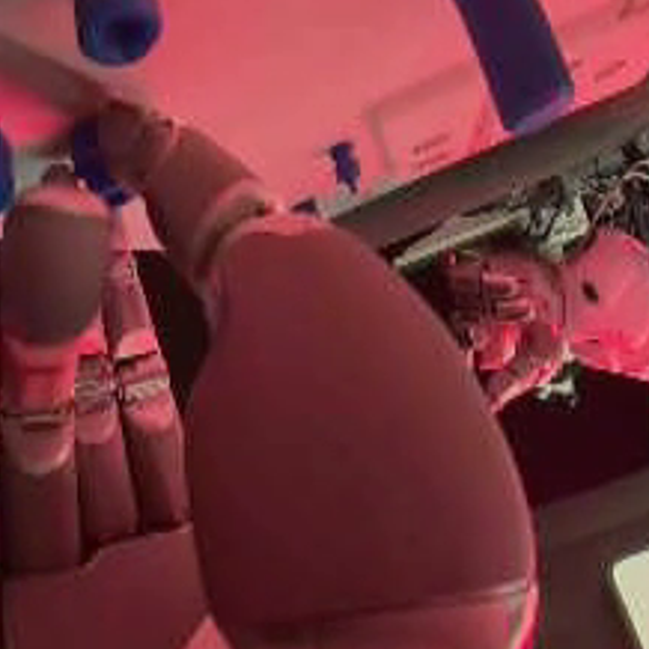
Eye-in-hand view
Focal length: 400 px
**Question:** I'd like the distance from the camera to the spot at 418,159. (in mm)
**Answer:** Its depth is about 245 millimetres.

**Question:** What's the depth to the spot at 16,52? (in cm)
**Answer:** Close to 5.4 centimetres.

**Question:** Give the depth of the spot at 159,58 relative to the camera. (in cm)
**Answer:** About 7.9 centimetres.

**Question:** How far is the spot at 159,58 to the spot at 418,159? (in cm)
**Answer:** That's roughly 19.6 centimetres.

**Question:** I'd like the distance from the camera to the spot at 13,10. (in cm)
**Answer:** The spot at 13,10 sits about 4.5 centimetres away.

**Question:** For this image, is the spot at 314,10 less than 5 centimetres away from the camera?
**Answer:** nope

